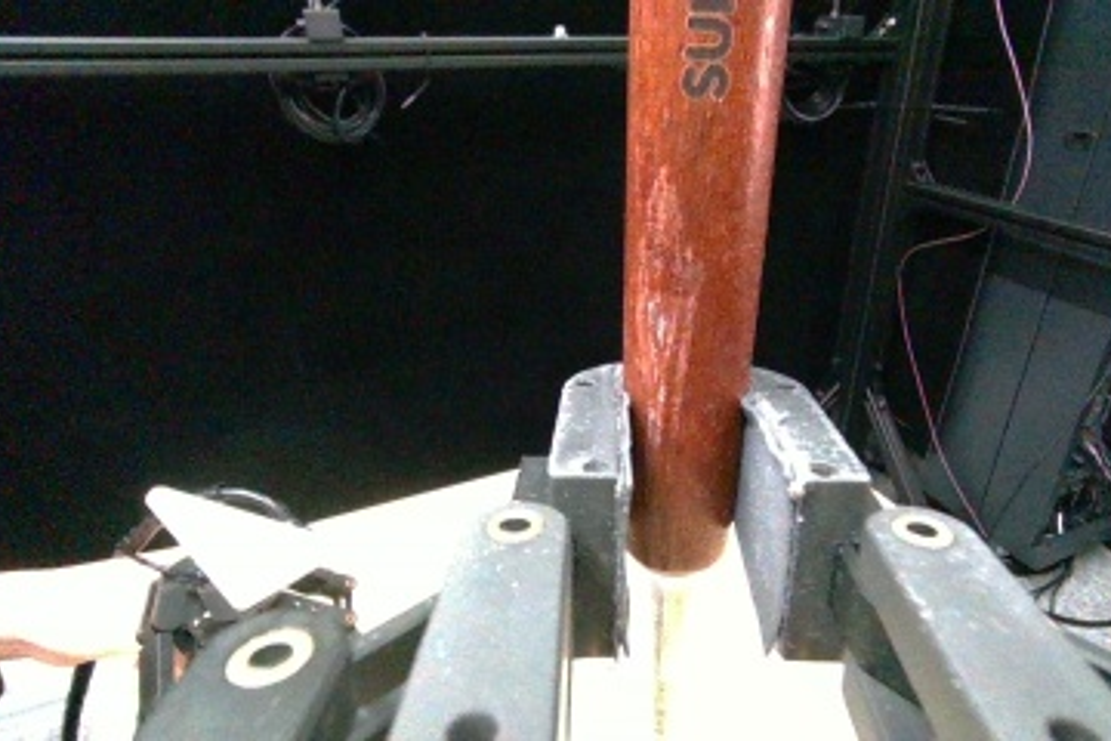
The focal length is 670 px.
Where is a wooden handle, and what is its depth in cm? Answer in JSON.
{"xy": [708, 44], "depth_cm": 7.4}
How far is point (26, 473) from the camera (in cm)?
93.6
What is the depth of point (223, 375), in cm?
99.4
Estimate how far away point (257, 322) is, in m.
0.982
